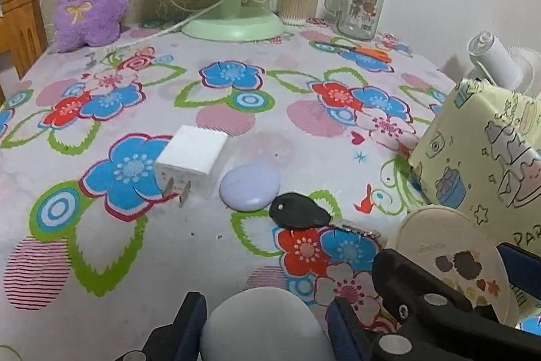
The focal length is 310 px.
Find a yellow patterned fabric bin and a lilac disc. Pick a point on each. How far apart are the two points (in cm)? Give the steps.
Yellow patterned fabric bin: pixel (497, 156), depth ~ 14.8 cm
Lilac disc: pixel (249, 188), depth ~ 20.7 cm
Difference across the image ~ 15.5 cm
Depth difference = 20.7 - 14.8 = 5.9 cm
Total distance = sqrt(difference across the image**2 + depth difference**2) = sqrt(15.5**2 + 5.9**2) = 16.6 cm
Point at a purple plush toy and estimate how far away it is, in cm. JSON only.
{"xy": [92, 4], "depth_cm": 33.3}
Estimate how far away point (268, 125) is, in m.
0.266
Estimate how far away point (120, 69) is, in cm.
32.9
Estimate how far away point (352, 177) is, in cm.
23.4
